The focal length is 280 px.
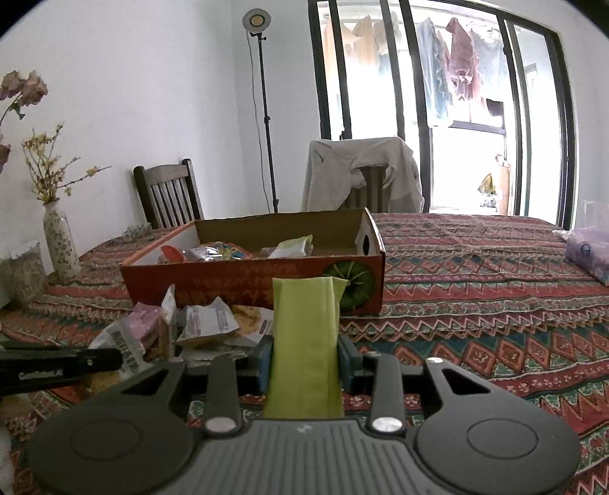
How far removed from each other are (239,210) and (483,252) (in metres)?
1.720

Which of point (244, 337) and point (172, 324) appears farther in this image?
point (244, 337)

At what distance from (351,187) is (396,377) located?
122.6cm

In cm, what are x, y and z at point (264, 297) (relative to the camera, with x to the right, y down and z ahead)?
(-4.4, 2.5, 30.4)

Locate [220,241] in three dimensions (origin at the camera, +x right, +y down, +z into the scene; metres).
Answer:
(-0.164, -0.064, 0.527)

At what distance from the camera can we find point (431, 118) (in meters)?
2.041

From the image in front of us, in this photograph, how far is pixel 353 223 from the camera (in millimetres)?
483

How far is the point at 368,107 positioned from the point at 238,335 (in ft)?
6.954

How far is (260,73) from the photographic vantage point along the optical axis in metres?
1.519

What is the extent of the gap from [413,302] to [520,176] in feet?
7.770

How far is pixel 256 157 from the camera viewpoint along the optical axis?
1905 millimetres

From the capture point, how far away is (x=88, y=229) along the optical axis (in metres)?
0.683

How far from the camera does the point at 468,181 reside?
317.2 cm

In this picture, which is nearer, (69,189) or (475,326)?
(475,326)

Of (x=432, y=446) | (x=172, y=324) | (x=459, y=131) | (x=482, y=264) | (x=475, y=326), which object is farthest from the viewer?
(x=459, y=131)

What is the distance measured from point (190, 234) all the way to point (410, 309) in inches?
16.00

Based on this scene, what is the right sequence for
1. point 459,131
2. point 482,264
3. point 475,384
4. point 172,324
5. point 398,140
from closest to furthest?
1. point 475,384
2. point 172,324
3. point 482,264
4. point 398,140
5. point 459,131

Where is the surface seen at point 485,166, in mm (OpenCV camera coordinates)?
(2454, -1478, 3078)

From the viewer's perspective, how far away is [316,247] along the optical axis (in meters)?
0.509

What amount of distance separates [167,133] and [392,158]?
1014mm

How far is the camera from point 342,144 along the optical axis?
1174 millimetres

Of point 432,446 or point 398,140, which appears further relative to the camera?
point 398,140

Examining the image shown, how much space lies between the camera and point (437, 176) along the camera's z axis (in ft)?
10.370
